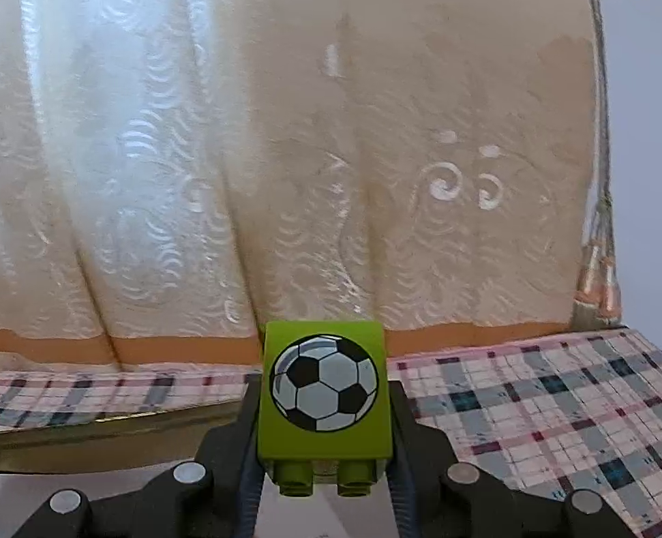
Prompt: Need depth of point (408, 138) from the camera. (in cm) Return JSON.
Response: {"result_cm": 29}

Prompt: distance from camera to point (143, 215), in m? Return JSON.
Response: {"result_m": 0.30}

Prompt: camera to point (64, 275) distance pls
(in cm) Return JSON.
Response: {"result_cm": 32}

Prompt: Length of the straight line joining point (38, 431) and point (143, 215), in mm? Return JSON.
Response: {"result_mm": 181}

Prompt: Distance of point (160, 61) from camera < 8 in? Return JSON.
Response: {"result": false}

